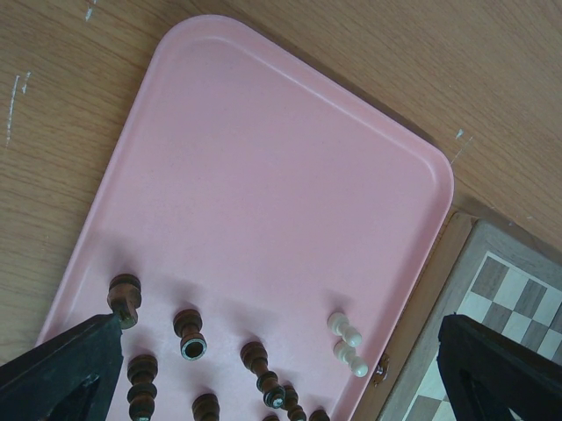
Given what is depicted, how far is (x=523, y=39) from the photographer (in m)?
0.264

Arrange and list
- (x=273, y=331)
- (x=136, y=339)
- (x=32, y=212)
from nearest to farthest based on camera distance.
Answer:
(x=32, y=212)
(x=136, y=339)
(x=273, y=331)

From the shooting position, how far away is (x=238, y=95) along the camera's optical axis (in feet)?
0.639

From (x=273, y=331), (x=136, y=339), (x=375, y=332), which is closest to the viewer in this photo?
(x=136, y=339)

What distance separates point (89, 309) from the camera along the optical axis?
18.8 centimetres

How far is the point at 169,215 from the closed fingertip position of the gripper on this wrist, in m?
0.122

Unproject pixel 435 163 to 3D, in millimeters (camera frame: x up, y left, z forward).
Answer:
(36, -115, 249)

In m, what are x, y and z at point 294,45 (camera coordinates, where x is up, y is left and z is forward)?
(0.099, -0.010, 0.203)

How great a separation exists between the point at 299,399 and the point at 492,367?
0.706ft

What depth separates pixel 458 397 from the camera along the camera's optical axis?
0.276ft

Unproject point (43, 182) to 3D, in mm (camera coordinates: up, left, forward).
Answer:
(15, 118, 172)

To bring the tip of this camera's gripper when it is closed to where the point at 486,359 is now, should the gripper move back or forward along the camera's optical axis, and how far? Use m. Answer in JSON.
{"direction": "back", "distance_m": 0.023}

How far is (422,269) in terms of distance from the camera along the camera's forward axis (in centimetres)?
27.4

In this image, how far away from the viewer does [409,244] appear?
0.859ft

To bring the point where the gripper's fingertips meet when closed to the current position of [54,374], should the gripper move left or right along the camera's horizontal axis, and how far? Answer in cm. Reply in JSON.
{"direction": "left", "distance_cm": 4.6}

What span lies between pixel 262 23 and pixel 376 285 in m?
0.194

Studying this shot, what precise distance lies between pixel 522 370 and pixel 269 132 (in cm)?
17.0

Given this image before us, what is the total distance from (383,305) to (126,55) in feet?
0.779

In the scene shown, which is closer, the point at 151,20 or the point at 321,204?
the point at 151,20

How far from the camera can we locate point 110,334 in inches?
3.53

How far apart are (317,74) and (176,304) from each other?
0.525 ft

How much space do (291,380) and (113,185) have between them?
18.1cm

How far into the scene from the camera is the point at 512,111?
276 mm

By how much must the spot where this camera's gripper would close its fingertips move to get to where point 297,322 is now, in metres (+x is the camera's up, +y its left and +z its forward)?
(-0.043, -0.013, 0.145)

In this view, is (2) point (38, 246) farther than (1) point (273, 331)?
No

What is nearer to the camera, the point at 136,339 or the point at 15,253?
the point at 15,253

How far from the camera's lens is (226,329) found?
0.222m
